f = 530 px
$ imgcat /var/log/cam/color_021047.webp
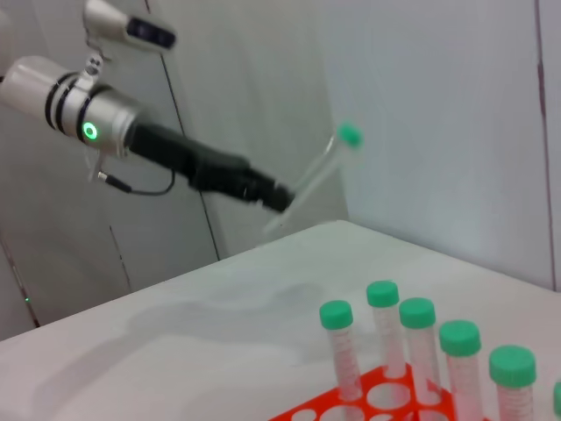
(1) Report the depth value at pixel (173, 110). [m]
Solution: 1.559 m
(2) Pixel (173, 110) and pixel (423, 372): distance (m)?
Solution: 1.380 m
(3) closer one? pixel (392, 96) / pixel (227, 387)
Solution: pixel (227, 387)
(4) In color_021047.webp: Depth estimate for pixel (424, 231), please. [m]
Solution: 0.710 m
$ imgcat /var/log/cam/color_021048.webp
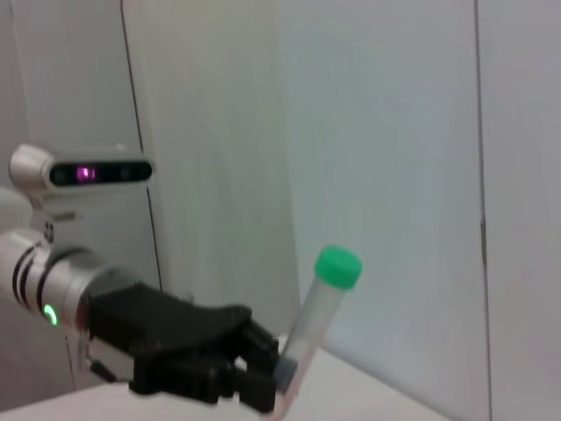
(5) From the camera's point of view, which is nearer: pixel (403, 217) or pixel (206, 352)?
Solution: pixel (206, 352)
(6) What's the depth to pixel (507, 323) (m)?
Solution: 0.508 m
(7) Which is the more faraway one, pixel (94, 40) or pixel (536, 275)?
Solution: pixel (94, 40)
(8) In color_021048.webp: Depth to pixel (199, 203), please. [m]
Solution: 1.280 m
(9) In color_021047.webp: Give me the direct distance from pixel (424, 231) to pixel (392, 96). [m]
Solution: 0.182 m
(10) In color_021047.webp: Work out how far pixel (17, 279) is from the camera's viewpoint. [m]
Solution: 1.469 m
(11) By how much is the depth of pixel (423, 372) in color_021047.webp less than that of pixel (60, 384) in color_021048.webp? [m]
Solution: 1.287 m
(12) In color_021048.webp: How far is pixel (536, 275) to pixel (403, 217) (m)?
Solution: 0.175 m
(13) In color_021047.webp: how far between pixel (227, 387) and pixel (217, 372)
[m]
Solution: 0.032 m
